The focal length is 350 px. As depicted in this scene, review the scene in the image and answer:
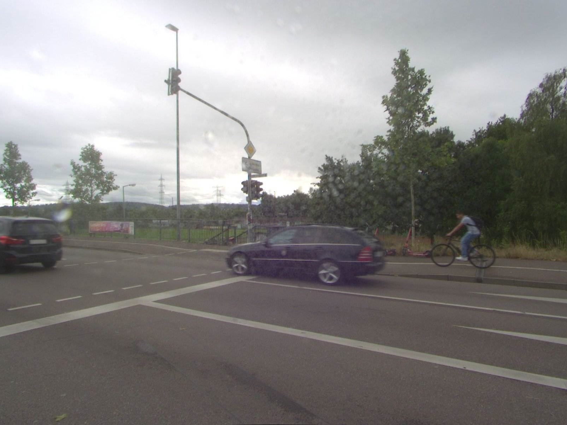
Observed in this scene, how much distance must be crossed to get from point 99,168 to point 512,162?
38267 mm

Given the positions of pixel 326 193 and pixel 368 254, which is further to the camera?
pixel 326 193

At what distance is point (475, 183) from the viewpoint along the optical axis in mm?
37903

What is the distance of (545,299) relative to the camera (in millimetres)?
7133

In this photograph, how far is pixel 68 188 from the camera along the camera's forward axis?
2639cm

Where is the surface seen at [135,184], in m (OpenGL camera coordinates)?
(-13.86, 2.51, -32.16)

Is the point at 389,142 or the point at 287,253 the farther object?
the point at 389,142

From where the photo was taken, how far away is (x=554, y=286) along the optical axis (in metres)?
8.19

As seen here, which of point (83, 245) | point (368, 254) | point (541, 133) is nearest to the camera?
point (368, 254)

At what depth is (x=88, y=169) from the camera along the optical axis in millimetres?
26001

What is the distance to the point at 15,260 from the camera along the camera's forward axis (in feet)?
30.1

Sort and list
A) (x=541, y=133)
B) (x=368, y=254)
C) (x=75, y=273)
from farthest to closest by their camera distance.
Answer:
(x=541, y=133)
(x=75, y=273)
(x=368, y=254)

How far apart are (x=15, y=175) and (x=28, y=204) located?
116 inches

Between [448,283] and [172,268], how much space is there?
7930 millimetres

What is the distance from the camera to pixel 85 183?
26.6m

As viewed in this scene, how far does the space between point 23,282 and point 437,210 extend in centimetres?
3605

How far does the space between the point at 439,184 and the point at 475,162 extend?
18.3 feet

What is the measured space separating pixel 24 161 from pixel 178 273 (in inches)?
1230

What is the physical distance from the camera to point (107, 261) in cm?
1252

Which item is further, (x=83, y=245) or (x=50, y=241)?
(x=83, y=245)

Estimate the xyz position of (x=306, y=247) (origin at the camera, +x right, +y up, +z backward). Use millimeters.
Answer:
(567, -854, -8725)

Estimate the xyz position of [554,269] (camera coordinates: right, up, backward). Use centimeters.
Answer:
(765, -155, -1007)

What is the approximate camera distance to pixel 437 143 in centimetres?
3853
